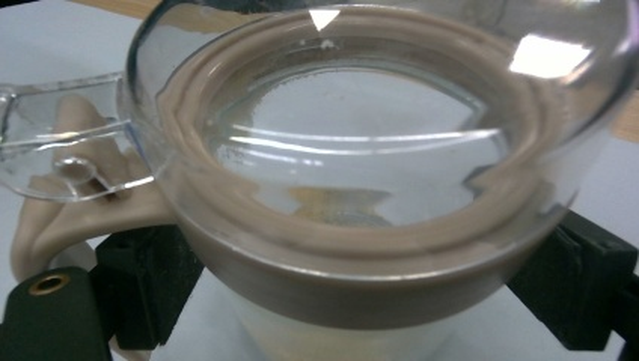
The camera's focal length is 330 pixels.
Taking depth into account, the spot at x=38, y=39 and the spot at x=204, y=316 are 14.4 in apart.
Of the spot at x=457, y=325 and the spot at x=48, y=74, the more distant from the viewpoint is the spot at x=48, y=74.
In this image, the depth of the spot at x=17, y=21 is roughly 14.4 in.
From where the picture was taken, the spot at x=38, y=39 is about 13.0 in away.
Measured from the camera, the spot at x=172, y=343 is 5.2 in away.
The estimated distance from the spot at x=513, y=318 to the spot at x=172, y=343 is 5.3 in.
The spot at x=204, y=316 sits 5.4 in from the camera.
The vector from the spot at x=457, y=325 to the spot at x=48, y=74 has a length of 14.2 in.
